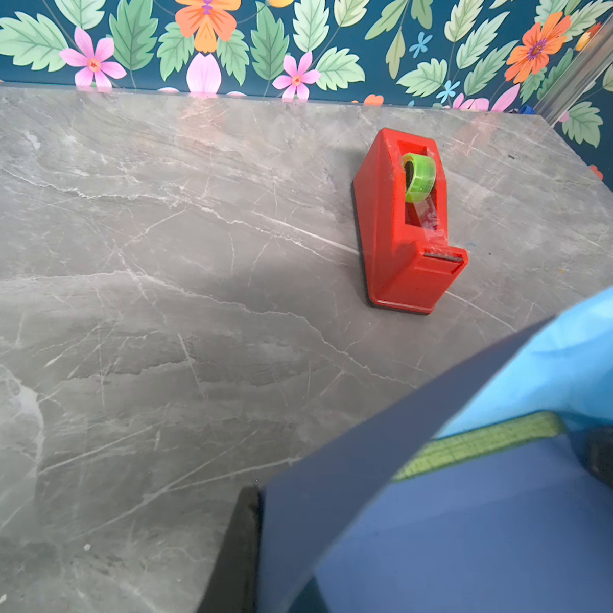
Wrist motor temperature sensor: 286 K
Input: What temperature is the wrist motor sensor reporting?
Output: 286 K
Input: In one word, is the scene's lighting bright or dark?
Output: bright
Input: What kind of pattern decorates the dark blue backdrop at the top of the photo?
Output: flowers and leaves
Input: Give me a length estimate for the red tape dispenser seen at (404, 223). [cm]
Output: about 16.4 cm
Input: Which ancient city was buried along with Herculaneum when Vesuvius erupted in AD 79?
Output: Pompeii
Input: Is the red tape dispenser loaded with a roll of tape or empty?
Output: loaded with tape
